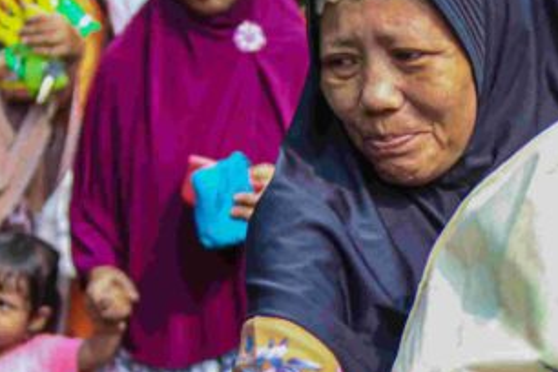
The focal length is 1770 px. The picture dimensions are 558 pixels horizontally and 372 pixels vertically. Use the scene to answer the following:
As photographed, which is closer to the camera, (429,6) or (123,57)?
(429,6)

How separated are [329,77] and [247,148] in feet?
8.09

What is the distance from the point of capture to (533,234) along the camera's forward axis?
6.23 ft

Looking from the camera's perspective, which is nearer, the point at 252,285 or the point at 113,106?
the point at 252,285

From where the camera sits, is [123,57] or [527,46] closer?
[527,46]

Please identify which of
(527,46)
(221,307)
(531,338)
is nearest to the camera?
(531,338)

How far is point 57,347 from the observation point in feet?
15.4

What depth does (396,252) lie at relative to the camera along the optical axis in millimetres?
2228

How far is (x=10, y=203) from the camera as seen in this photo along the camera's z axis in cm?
529

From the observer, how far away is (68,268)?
8052 millimetres

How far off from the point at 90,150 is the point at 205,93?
381 millimetres

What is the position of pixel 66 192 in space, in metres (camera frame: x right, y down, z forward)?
(-0.94, 0.03, 7.98)

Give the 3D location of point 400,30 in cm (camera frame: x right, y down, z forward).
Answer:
(15, -19, 215)

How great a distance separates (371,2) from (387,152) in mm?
187

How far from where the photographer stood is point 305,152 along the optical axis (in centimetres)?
229

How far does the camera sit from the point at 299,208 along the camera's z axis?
2203 millimetres

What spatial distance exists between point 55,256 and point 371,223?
2.58 m

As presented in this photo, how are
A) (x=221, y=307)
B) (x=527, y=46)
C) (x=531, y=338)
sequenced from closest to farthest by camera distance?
(x=531, y=338) < (x=527, y=46) < (x=221, y=307)

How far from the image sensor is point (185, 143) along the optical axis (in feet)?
15.4

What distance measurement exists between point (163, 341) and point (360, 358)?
2.53 meters

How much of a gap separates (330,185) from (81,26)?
3.20m

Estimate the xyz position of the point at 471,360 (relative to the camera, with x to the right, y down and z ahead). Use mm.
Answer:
(212, 192, 1944)

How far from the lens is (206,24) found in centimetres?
472
